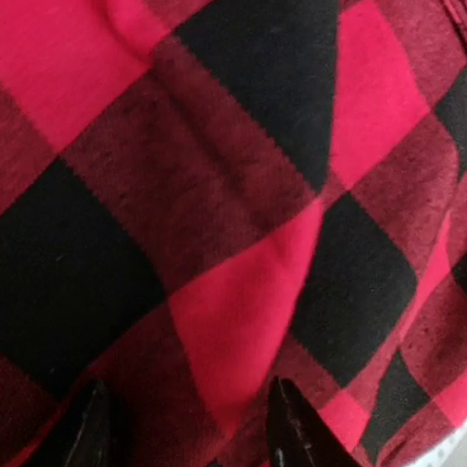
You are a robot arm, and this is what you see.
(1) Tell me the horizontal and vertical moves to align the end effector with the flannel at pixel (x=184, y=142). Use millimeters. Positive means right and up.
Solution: [-1, +56]
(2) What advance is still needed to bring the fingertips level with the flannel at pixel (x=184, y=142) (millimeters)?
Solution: 19
